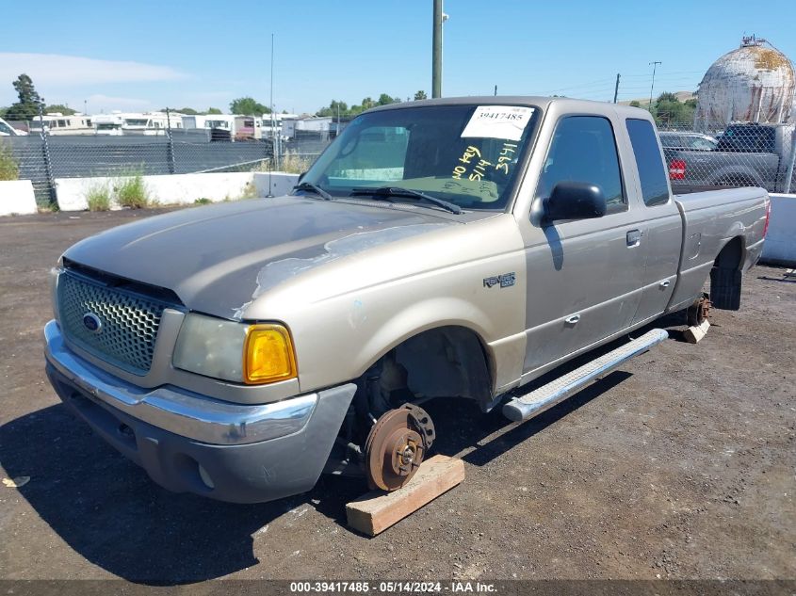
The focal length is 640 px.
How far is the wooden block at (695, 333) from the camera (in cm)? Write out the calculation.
Edge pixels: (683, 336), (710, 324)
True span ≈ 26.4 cm
Span in the image = √((710 - 683)² + (336 - 324)²) = 30 px
Depth = focal length · true span / span in the image = 640 · 26.4 / 30 = 563.2 cm
